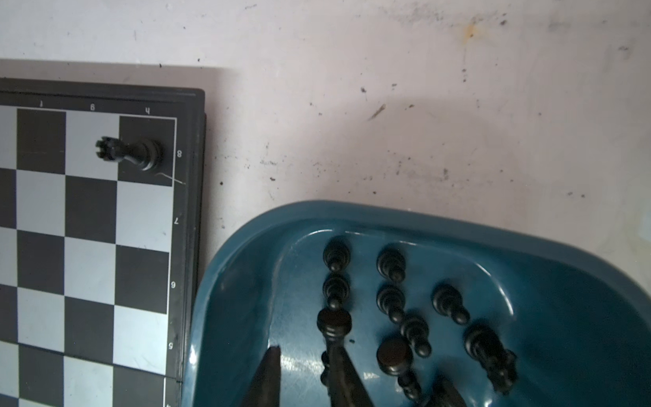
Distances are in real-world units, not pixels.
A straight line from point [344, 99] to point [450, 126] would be 60 mm long.
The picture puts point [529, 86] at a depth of 149 mm.
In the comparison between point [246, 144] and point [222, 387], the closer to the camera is point [222, 387].
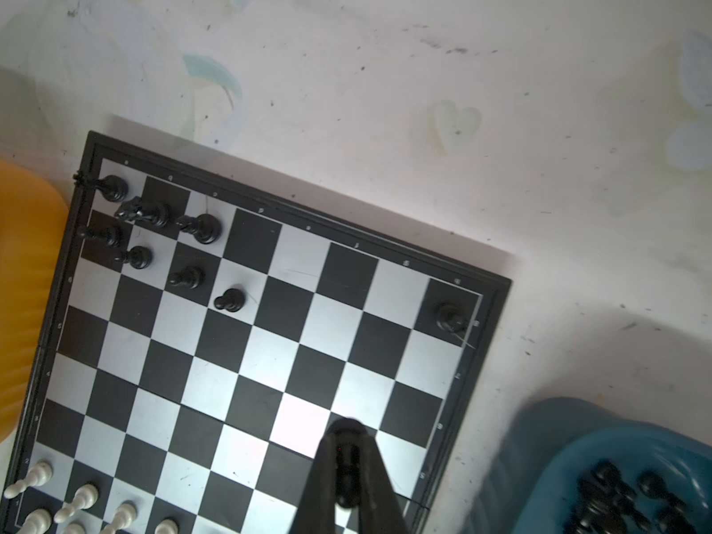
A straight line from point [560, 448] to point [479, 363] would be 59 mm long.
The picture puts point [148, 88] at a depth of 238 mm.
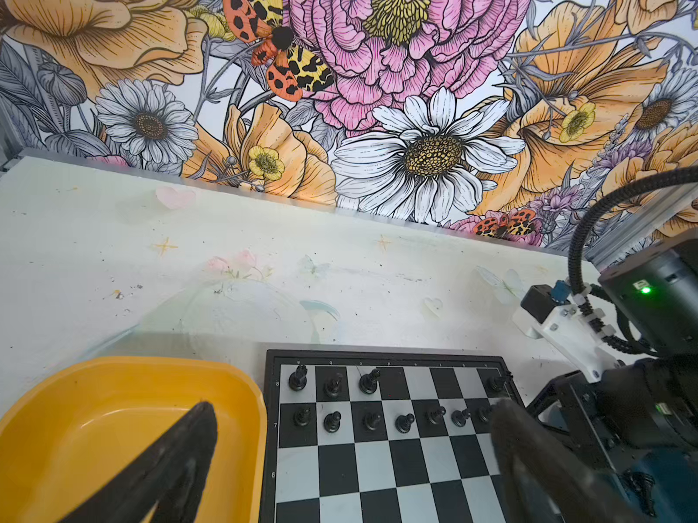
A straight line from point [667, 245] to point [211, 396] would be 364 mm long.
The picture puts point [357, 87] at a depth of 427 mm.
